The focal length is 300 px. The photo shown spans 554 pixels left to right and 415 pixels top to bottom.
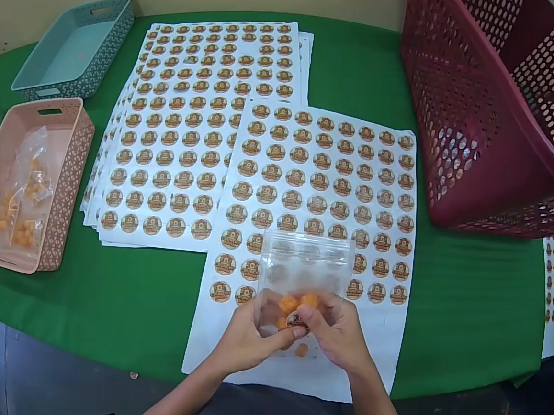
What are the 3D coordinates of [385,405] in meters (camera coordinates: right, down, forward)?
(0.141, 0.237, 0.280)

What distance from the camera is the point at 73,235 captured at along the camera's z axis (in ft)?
1.344

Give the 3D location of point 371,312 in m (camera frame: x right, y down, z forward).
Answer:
(0.148, 0.157, 0.413)

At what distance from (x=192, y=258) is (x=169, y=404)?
21.5 centimetres

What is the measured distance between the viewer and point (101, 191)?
43.5cm

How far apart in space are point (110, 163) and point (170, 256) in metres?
0.202

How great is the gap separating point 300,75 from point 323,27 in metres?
0.195

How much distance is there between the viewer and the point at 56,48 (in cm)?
54.0

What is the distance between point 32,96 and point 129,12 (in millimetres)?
314

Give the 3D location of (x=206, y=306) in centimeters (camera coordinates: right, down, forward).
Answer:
(-9.9, 14.3, 40.0)

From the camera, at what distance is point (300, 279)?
0.418 m

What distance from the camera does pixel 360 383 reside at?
0.279m

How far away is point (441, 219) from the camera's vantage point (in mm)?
422

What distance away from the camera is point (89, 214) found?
422 mm

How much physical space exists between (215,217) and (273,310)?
0.573 ft

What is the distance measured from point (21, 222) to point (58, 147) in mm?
163

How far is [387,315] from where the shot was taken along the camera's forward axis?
1.346ft

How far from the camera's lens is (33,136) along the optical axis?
0.445 meters
